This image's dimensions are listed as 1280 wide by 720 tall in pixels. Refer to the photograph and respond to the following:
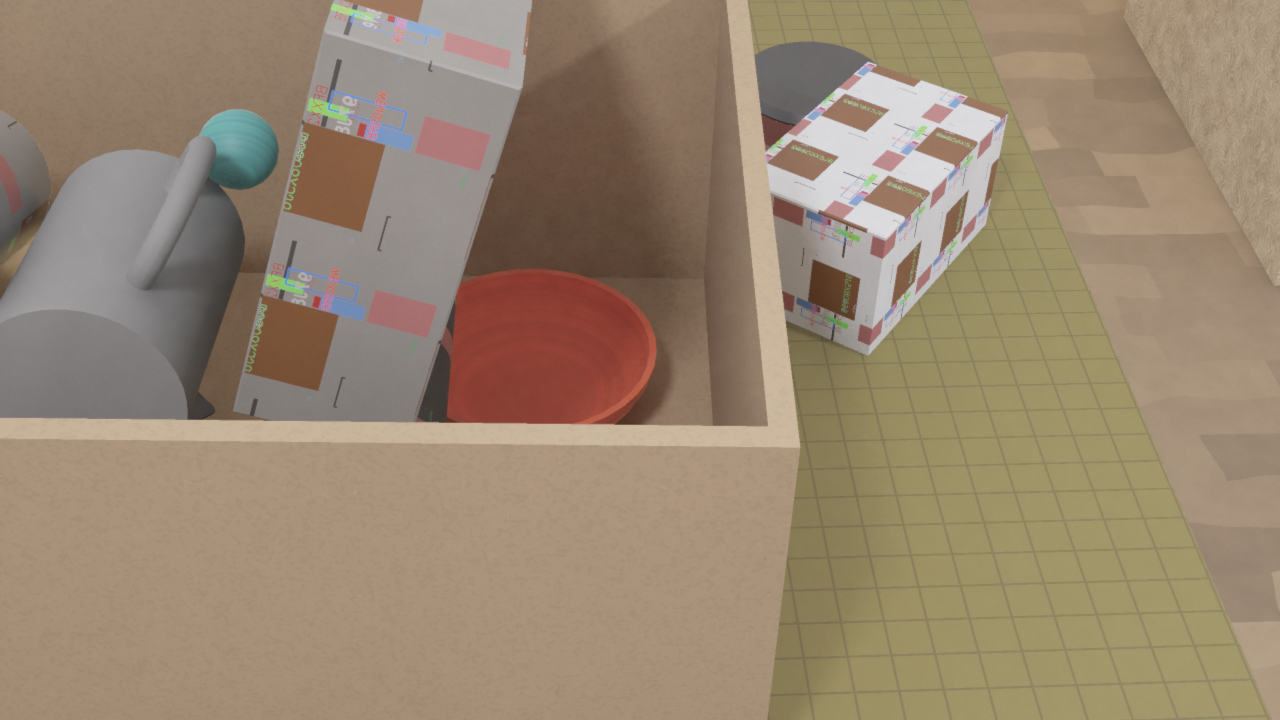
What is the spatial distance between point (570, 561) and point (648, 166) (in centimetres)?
29.7

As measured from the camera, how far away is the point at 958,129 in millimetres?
791

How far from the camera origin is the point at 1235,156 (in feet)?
6.256

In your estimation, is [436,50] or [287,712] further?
[287,712]

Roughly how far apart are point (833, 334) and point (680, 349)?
7.3 centimetres

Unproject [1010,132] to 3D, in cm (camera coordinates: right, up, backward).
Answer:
(20.6, 12.7, -91.8)

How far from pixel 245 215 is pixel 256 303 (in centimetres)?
4.2

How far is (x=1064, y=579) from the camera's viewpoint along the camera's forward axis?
668 millimetres

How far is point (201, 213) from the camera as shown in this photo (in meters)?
0.634

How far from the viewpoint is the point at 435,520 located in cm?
49.7

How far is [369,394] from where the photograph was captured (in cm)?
55.2

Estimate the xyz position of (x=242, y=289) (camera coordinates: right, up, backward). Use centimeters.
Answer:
(-19.1, 3.4, -79.2)

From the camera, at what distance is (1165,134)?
2047mm

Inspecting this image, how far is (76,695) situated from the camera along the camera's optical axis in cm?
55.0

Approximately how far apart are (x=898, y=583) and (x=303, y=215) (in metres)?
0.292

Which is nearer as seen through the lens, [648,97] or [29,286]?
[29,286]

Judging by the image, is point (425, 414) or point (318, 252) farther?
point (425, 414)
